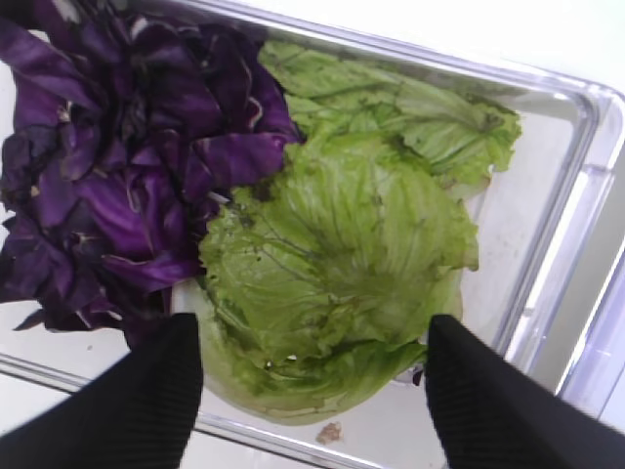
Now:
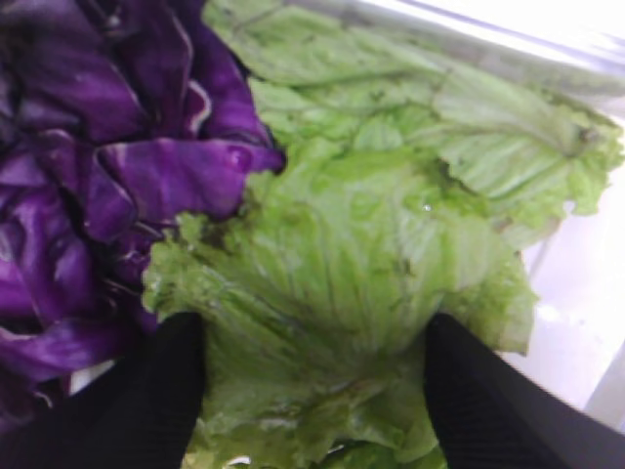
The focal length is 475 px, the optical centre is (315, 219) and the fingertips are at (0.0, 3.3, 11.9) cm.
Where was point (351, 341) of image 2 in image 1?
[350, 259]
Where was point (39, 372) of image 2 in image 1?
[152, 285]
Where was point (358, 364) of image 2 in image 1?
[358, 277]
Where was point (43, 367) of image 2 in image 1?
[154, 281]
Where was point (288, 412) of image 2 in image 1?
[312, 322]
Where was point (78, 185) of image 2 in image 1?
[178, 167]
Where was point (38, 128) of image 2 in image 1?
[159, 128]
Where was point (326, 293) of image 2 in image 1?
[332, 218]
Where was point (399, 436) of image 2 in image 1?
[388, 334]
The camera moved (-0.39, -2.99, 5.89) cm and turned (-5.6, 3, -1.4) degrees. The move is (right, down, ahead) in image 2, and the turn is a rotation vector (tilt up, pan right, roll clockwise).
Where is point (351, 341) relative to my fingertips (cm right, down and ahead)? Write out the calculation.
In image 1: (350, 259)
Lens distortion: small
Corrected for the turn = (350, 259) rotated by (5.6, -3, 1.4) degrees = (325, 213)
Shift in y = 213 − 341 = -128 px
Pixels from centre = 213 − 219 = -6 px
Depth = (focal length × move down − pixels from centre × move ahead) / shift = (475 × (-2.99) − (-6) × 5.89) / (-128) = (-1420.25 − (-35.34)) / (-128) = -1384.91 / (-128) = 10.8 cm
Right of the camera = (x − centre x) × depth / focal length = (351 − 315) × 10.8 / 475 = 0.8 cm
Down from the camera = (y − centre y) × depth / focal length = (341 − 219) × 10.8 / 475 = 2.8 cm
Offset = (right, down, depth) − fingertips = (0.8, 2.8, 10.8) − (0.0, 3.3, 11.9) = (0.8, -0.5, -1.1) cm
Would the fingertips close on that exact spot? yes
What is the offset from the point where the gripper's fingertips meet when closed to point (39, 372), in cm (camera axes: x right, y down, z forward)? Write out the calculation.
In image 1: (152, 285)
Lens distortion: small
Corrected for the turn = (152, 285) rotated by (5.6, -3, 1.4) degrees = (124, 235)
Shift in y = 235 − 372 = -137 px
Pixels from centre = 235 − 219 = 16 px
Depth = (focal length × move down − pixels from centre × move ahead) / shift = (475 × (-2.99) − 16 × 5.89) / (-137) = (-1420.25 − 94.24) / (-137) = -1514.49 / (-137) = 11.1 cm
Right of the camera = (x − centre x) × depth / focal length = (39 − 315) × 11.1 / 475 = -6.4 cm
Down from the camera = (y − centre y) × depth / focal length = (372 − 219) × 11.1 / 475 = 3.6 cm
Offset = (right, down, depth) − fingertips = (-6.4, 3.6, 11.1) − (0.0, 3.3, 11.9) = (-6.4, 0.3, -0.8) cm
Would the fingertips close on that exact spot? no
